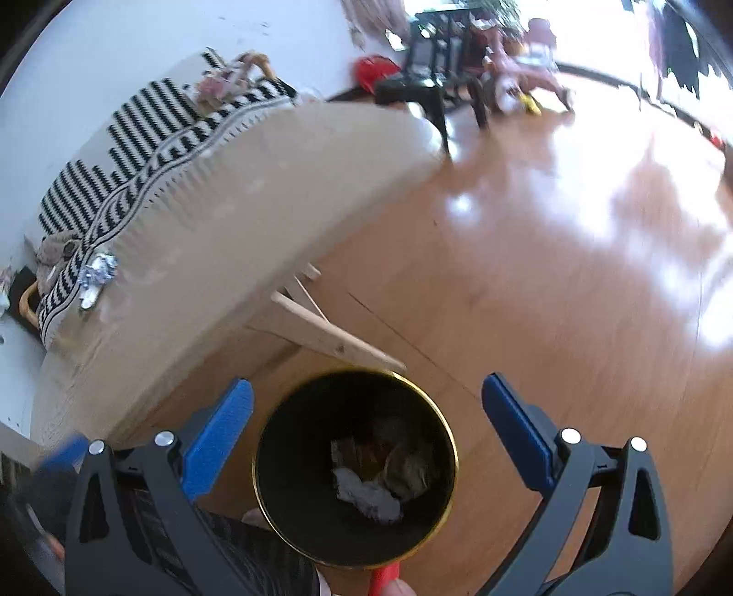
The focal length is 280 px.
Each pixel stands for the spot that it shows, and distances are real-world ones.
How far is it from the spot at pixel column 386, row 105 over to the spot at pixel column 366, row 526?

150.7 centimetres

Please report how much more distance separates the camera from the spot at pixel column 446, row 191 than from the spot at pixel column 481, row 504.

47.0 centimetres

Give the depth of the spot at pixel column 533, row 414 relative to the camera.

7.6 centimetres

